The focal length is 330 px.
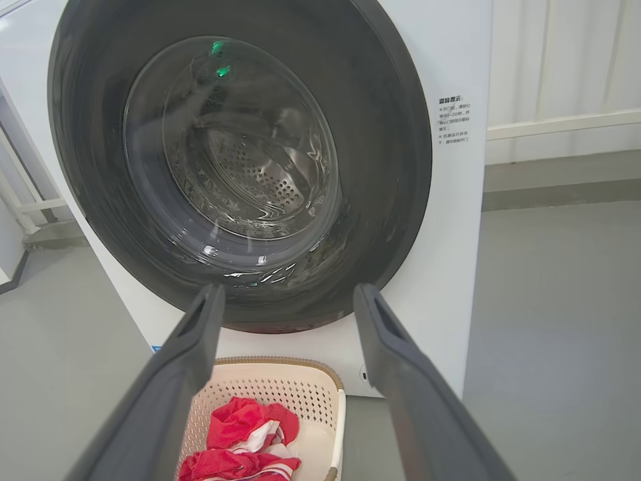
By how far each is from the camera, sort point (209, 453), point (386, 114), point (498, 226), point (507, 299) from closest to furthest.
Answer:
point (386, 114) < point (209, 453) < point (507, 299) < point (498, 226)

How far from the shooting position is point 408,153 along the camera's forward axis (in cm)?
31.6

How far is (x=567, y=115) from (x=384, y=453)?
1.098 metres

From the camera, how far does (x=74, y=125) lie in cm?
36.2

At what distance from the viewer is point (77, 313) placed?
95.5 cm

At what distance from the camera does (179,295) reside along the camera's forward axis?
1.533 feet

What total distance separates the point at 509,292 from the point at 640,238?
41.1 centimetres

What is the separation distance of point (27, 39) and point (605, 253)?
3.904 feet

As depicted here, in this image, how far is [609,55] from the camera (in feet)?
3.143

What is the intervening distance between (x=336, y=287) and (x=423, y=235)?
122 millimetres

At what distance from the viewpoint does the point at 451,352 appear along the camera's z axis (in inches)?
19.40

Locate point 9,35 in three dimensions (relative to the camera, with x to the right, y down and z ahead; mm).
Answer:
(-375, -250, 331)

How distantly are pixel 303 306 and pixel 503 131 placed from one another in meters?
0.947

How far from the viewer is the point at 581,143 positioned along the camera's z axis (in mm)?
1149

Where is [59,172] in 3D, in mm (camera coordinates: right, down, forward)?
(-372, -97, 415)

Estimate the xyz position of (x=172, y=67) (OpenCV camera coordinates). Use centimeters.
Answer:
(-16.7, -19.7, 34.7)

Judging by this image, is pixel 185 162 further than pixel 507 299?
No

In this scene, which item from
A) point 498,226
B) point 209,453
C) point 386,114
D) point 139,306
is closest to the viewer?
point 386,114

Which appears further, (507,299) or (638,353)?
(507,299)

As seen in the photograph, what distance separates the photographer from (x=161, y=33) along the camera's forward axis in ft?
1.021

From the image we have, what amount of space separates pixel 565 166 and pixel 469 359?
86.4cm

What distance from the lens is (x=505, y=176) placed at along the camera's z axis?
1.156 meters

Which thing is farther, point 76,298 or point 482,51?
point 76,298
